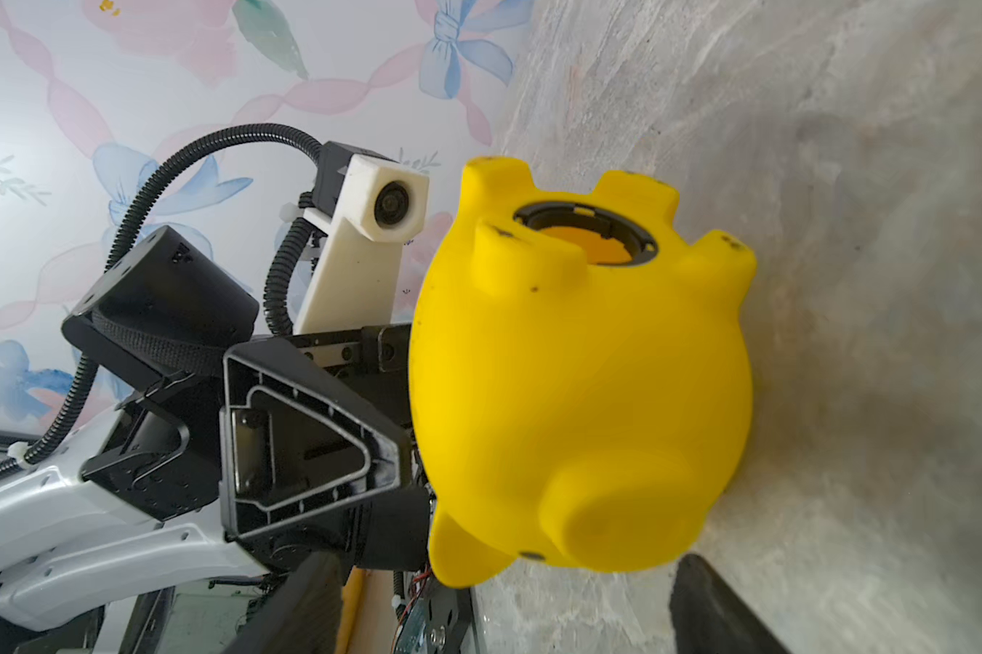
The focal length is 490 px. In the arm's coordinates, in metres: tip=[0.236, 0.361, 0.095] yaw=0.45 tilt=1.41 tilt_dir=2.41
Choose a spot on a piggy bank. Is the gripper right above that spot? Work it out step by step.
Piggy bank: pixel (581, 384)
Spot straight below the gripper: (813, 616)
Error right in the image ≈ 0.022 m (as if seen from straight overhead; perspective puts the point's pixel left of the landing spot)
Error up in the image ≈ 0.030 m
Image right, in the arm's axes = (cos(yaw), sin(yaw)) = (cos(0.45), sin(0.45)) = (0.900, 0.435)
Image up, in the arm's axes = (-sin(yaw), cos(yaw)) = (-0.435, 0.900)
Move = error right × image right + error up × image up = 0.022 × (0.900, 0.435) + 0.030 × (-0.435, 0.900) = (0.007, 0.037) m
Goal = tip + move = (0.236, 0.361) + (0.007, 0.037) = (0.243, 0.398) m
Length of the move = √(0.007² + 0.037²) = 0.038 m
Lined up (within 0.02 m)? 0.038 ≥ 0.02, so no
